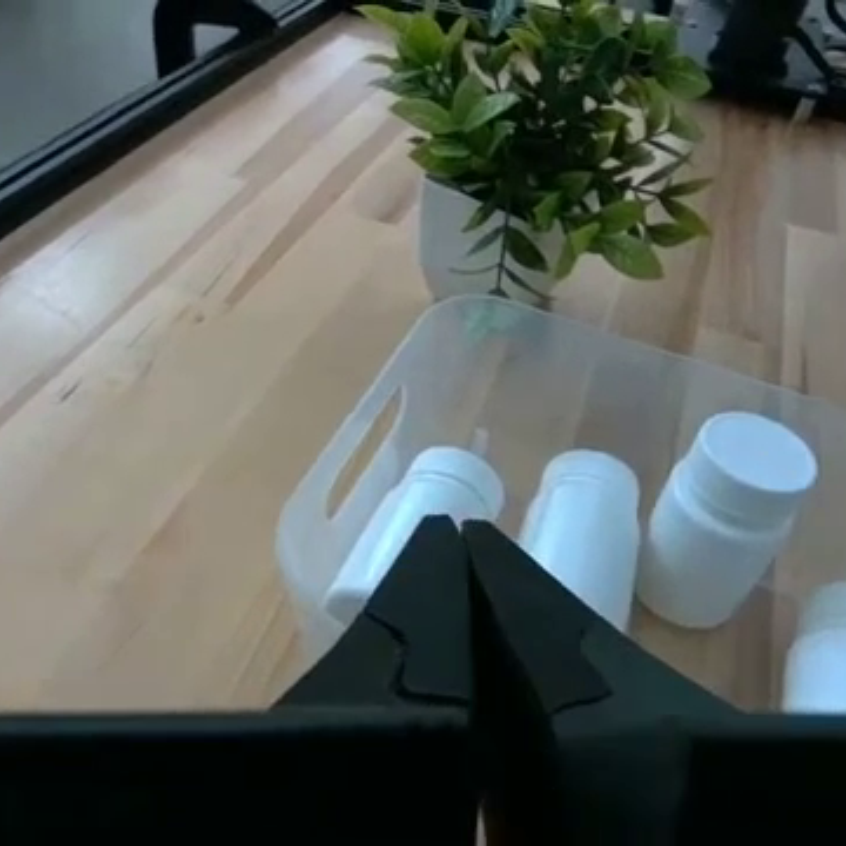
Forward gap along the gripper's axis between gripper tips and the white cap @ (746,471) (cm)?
Around 11.9 cm
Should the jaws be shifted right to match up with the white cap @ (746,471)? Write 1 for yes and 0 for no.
1
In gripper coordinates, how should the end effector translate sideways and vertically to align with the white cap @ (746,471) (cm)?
Right: 9.6 cm; down: 3.6 cm
